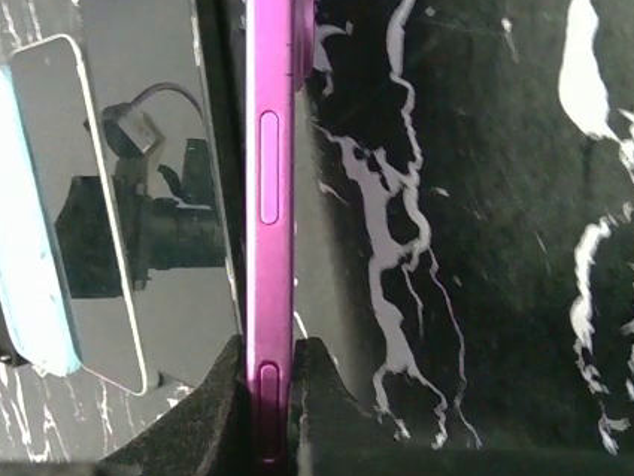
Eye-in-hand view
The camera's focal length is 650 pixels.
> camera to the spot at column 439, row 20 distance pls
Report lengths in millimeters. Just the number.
140
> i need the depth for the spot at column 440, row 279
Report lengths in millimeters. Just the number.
154
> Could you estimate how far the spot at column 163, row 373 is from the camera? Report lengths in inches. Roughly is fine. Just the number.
10
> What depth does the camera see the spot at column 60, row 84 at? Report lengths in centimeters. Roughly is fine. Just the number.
26
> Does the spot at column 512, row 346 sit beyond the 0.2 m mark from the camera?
No
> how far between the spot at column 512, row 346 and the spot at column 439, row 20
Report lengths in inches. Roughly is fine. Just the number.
3
